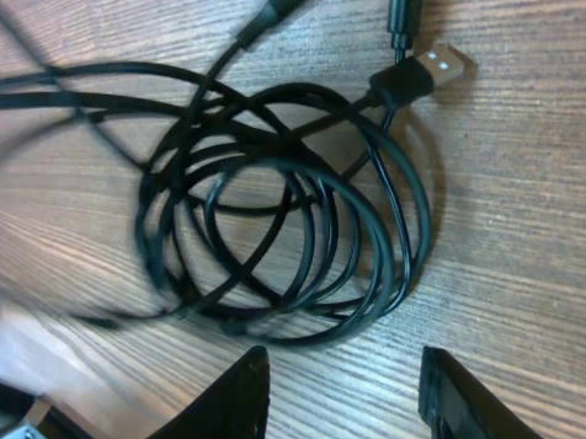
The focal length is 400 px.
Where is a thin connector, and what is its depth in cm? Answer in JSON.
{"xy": [410, 79], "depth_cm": 13.1}
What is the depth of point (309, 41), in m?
0.164
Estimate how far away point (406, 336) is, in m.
0.169
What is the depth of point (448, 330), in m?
0.158
